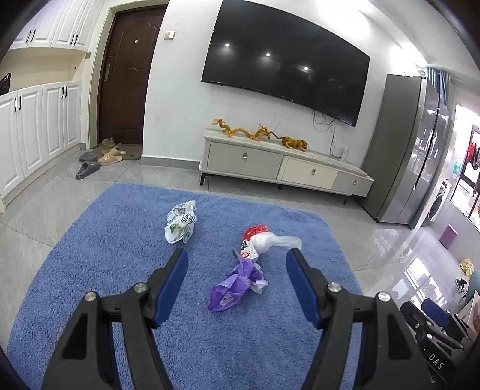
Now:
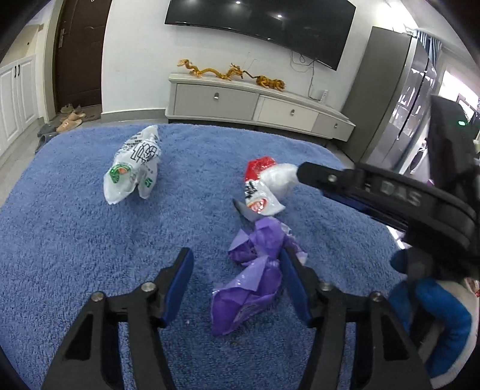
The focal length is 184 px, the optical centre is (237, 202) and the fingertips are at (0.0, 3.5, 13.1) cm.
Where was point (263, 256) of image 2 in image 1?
[237, 275]
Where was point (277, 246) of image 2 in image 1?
[249, 271]
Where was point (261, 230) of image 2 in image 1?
[240, 265]
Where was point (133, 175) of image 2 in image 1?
[181, 230]
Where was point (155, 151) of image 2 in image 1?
[193, 219]
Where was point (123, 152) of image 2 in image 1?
[174, 214]
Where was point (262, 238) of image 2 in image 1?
[242, 266]
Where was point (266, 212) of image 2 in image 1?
[249, 258]
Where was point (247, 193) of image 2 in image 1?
[242, 247]
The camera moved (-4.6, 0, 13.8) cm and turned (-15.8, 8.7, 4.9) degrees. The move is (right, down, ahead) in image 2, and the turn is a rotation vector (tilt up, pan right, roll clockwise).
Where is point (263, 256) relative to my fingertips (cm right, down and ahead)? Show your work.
Same point in image 1: (237, 275)
Lens distortion: small
Corrected for the turn = (237, 275) rotated by (15.8, -8.7, -4.9) degrees = (213, 222)
Disparity in x = 213 − 263 = -50 px
Pixels from centre = 213 − 237 = -24 px
Depth = (focal length × move right − pixels from centre × move ahead) ÷ disparity = (184 × (-4.6) − (-24) × 13.8) ÷ (-50) = (-846.4 − (-331.2)) ÷ (-50) = -515.2 ÷ (-50) = 10.3 cm
Right of the camera ≈ 1.5 cm
Down from the camera ≈ 3.2 cm
From the fingertips = (right, down, depth) − fingertips = (1.5, 3.2, 10.3) − (0.0, 3.5, 13.1) = (1.5, -0.3, -2.8) cm
If I closed now, would that point be between the fingertips? maybe
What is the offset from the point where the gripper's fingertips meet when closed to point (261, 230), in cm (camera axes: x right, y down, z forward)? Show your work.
Same point in image 1: (240, 265)
Lens distortion: small
Corrected for the turn = (240, 265) rotated by (15.8, -8.7, -4.9) degrees = (215, 213)
Disparity in x = 215 − 261 = -46 px
Pixels from centre = 215 − 237 = -22 px
Depth = (focal length × move right − pixels from centre × move ahead) ÷ disparity = (184 × (-4.6) − (-22) × 13.8) ÷ (-46) = (-846.4 − (-303.6)) ÷ (-46) = -542.8 ÷ (-46) = 11.8 cm
Right of the camera = (x − centre x) × depth ÷ focal length = (261 − 237) × 11.8 ÷ 184 = 1.5 cm
Down from the camera = (y − centre y) × depth ÷ focal length = (230 − 202) × 11.8 ÷ 184 = 1.8 cm
From the fingertips = (right, down, depth) − fingertips = (1.5, 1.8, 11.8) − (0.0, 3.5, 13.1) = (1.5, -1.7, -1.3) cm
If I closed now, would that point be between the fingertips? no
